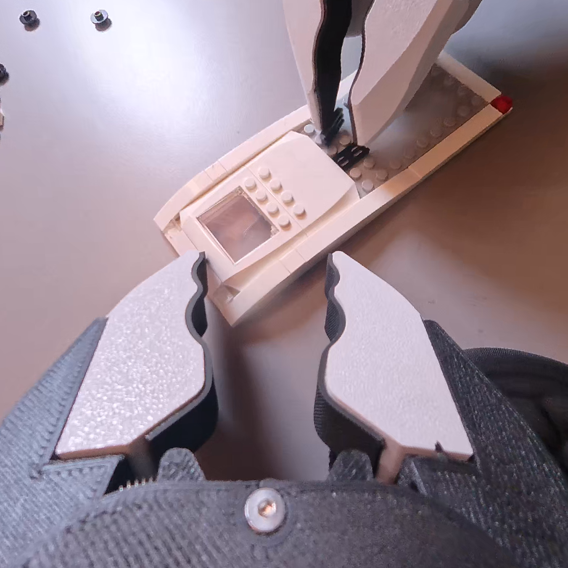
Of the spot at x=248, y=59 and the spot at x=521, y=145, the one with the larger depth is the spot at x=248, y=59.
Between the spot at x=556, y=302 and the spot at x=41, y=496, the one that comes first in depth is the spot at x=41, y=496.
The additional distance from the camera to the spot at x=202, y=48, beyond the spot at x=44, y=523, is 5.5 inches.
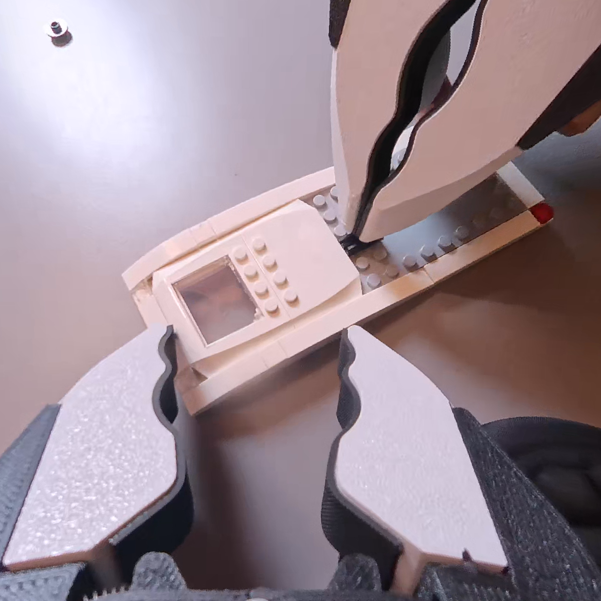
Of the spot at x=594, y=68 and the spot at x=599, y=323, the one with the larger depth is the spot at x=599, y=323.
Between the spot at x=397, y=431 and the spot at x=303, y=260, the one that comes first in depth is the spot at x=397, y=431.
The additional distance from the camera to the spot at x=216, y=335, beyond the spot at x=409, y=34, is 1.1 inches.
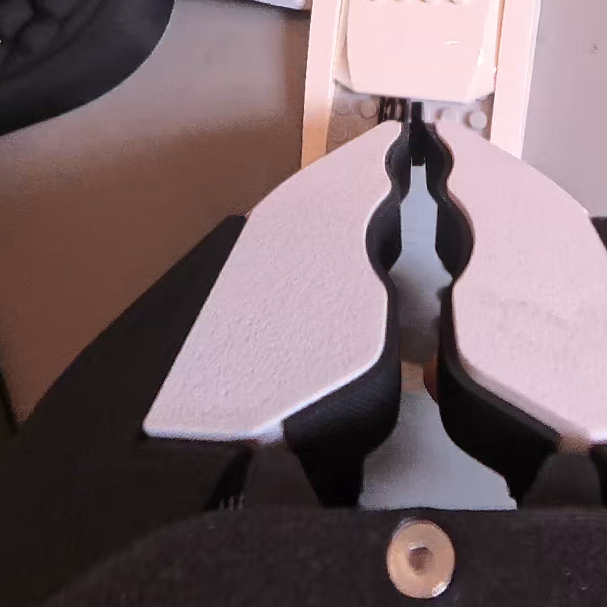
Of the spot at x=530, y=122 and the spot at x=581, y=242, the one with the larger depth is the spot at x=530, y=122.
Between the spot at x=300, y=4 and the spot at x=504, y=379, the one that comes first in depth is the spot at x=504, y=379.
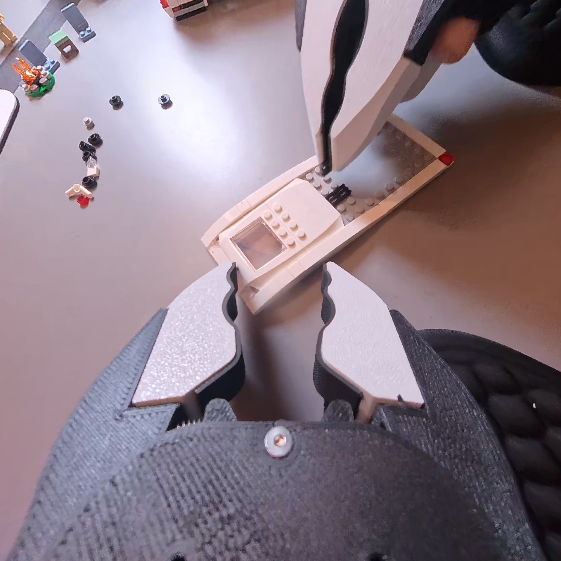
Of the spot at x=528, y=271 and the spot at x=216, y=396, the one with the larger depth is the spot at x=528, y=271.
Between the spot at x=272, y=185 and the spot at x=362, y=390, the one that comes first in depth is the spot at x=362, y=390.
